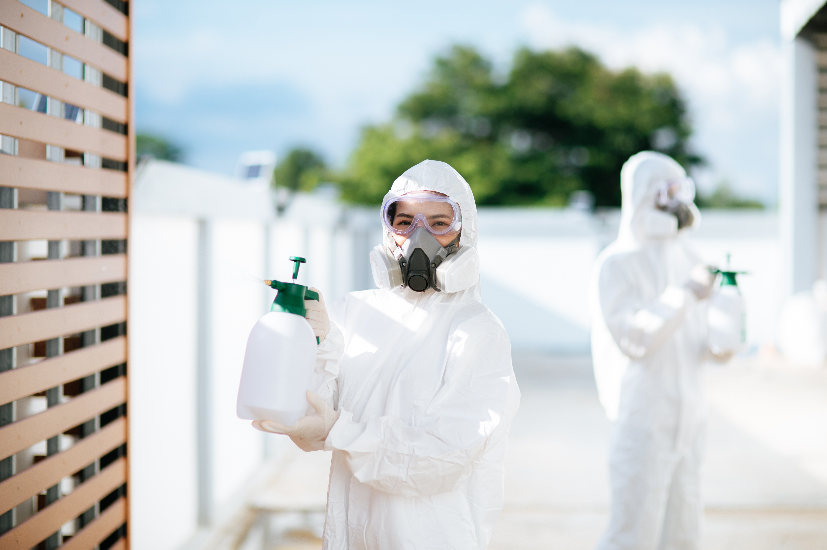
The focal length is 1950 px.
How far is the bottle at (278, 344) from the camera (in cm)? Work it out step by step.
Edges: (293, 282), (269, 420)
Actual span ~ 23.9 cm
Span in pixels = sqrt((293 - 269)**2 + (420 - 282)**2) = 140 px
Distance = focal length * actual span / span in pixels = 1950 * 23.9 / 140 = 332.9 cm
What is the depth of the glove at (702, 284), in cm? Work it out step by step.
Edges: (711, 267), (697, 298)
Actual span ~ 9.4 cm
Span in pixels = sqrt((711 - 697)**2 + (298 - 267)**2) = 34 px
Distance = focal length * actual span / span in pixels = 1950 * 9.4 / 34 = 539.1 cm
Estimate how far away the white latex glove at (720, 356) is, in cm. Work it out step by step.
Edges: (710, 357), (732, 357)
Actual span ~ 6.1 cm
Span in pixels = 732 - 710 = 22 px
Distance = focal length * actual span / span in pixels = 1950 * 6.1 / 22 = 540.7 cm
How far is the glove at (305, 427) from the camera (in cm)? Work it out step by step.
Edges: (253, 421), (317, 450)
Actual span ~ 12.0 cm
Span in pixels = sqrt((317 - 253)**2 + (450 - 421)**2) = 70 px
Distance = focal length * actual span / span in pixels = 1950 * 12.0 / 70 = 334.3 cm
